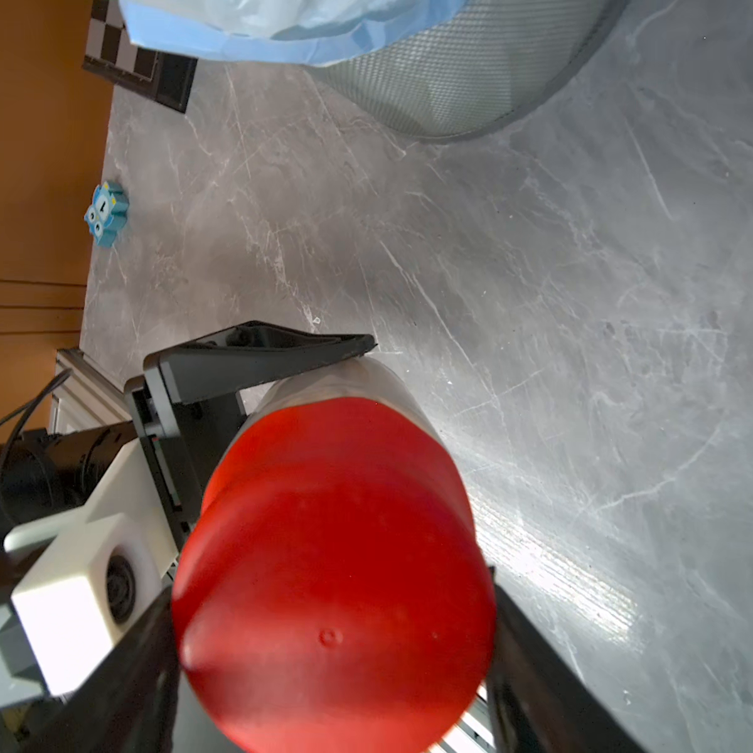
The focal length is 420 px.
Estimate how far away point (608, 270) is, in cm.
27.6
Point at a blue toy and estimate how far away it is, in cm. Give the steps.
Pixel: (108, 205)
Opposite edges: (96, 242), (119, 185)
Apparent size = sqrt((119 - 96)**2 + (242 - 185)**2) = 61 px
Physical size ~ 7.6 cm
Distance from the camera = focal length * physical size / apparent size = 420 * 7.6 / 61 = 52.3 cm
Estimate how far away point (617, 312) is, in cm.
27.4
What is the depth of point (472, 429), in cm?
33.2
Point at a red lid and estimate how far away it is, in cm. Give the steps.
Pixel: (334, 602)
Opposite edges: (177, 575), (489, 575)
Apparent size = 489 - 177 = 312 px
Physical size ~ 5.9 cm
Distance from the camera = focal length * physical size / apparent size = 420 * 5.9 / 312 = 7.9 cm
